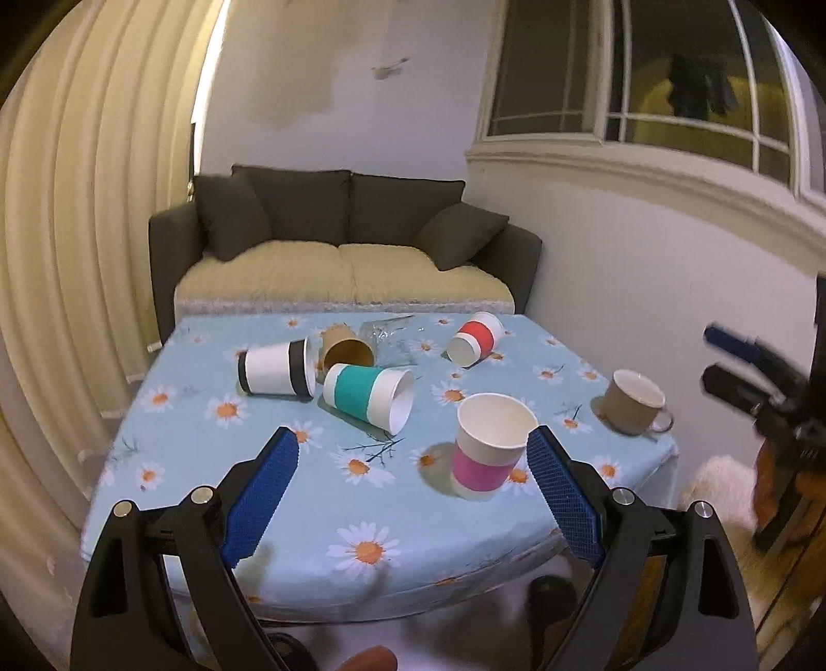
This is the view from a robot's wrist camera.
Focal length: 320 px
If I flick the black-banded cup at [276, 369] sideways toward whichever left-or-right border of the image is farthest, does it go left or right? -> right
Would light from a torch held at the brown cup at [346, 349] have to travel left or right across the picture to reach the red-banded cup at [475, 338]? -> right
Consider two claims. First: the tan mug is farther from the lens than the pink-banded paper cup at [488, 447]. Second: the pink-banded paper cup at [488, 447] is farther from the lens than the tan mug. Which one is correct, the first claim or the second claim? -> the first claim
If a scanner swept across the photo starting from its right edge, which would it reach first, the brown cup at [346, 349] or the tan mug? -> the tan mug
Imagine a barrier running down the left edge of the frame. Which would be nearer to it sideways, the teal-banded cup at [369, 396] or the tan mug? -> the teal-banded cup
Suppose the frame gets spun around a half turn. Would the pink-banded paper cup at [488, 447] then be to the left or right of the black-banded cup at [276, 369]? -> left
